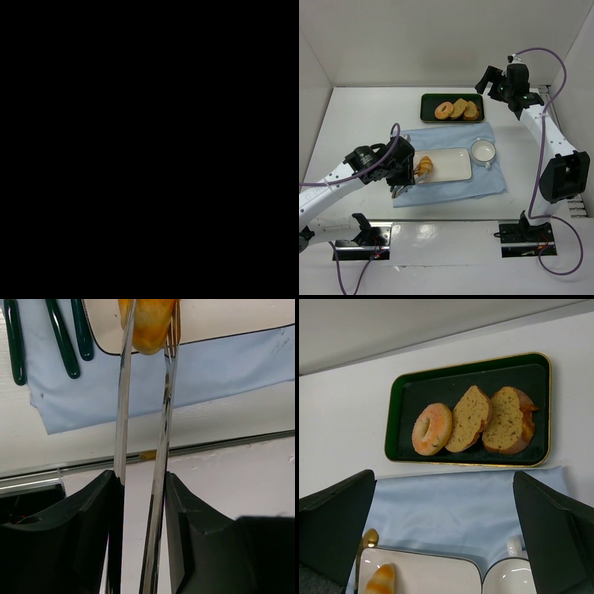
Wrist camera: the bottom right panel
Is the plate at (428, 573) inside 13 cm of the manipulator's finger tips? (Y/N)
N.

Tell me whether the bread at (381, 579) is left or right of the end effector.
Going by the photo, left.

